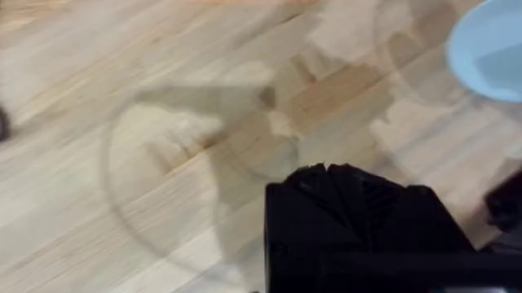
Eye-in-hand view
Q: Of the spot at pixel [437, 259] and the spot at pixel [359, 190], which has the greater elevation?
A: the spot at pixel [437, 259]
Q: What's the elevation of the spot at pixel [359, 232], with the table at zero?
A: about 294 millimeters
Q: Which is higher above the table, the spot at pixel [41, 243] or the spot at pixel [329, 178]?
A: the spot at pixel [329, 178]
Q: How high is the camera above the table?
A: about 393 millimeters
